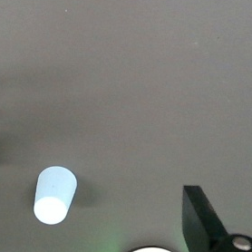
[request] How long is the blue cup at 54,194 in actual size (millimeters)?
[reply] approximately 106 mm
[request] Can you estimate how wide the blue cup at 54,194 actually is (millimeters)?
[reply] approximately 69 mm
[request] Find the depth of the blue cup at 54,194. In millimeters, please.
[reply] approximately 596 mm
